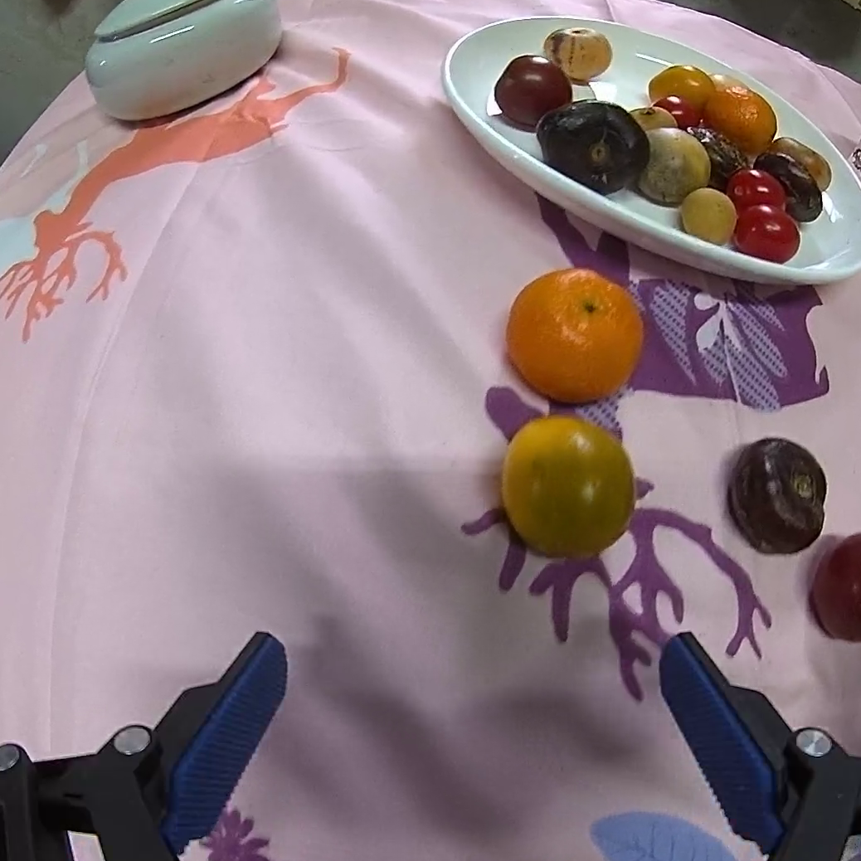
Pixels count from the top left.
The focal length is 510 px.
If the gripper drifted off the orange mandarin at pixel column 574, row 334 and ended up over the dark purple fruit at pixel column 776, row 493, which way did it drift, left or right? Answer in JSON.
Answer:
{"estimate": "right"}
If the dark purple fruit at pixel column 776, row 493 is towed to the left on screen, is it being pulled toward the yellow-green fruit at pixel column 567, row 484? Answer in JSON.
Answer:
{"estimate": "yes"}
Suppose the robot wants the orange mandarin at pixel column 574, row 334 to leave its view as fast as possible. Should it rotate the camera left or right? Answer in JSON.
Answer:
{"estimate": "left"}
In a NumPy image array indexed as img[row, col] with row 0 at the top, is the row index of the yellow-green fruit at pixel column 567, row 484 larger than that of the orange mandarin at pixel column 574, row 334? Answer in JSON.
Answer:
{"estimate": "yes"}
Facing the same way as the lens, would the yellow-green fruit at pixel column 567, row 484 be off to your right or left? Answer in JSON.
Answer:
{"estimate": "right"}
